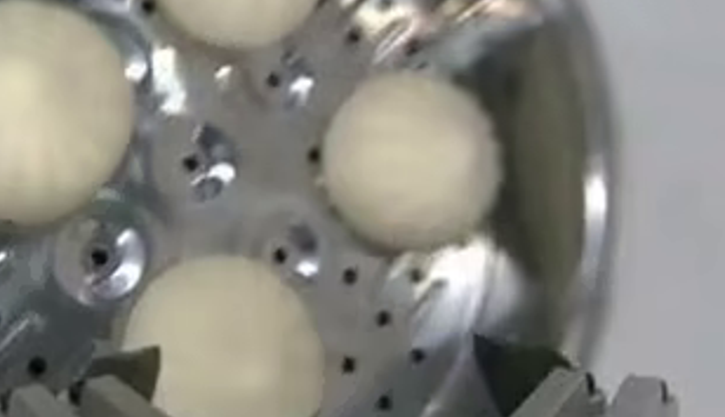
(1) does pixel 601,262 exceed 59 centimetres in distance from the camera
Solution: nope
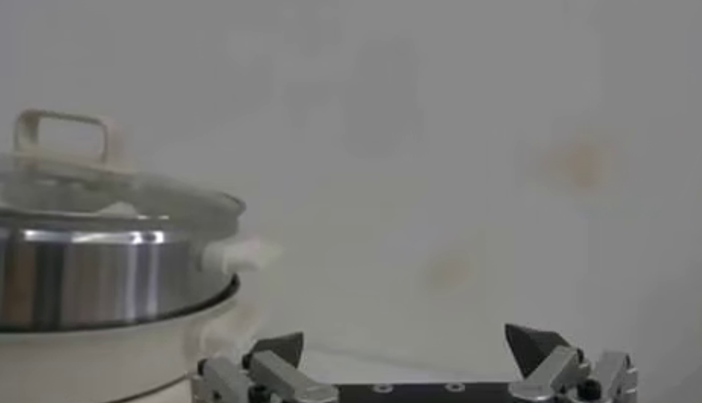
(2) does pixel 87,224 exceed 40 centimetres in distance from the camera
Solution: nope
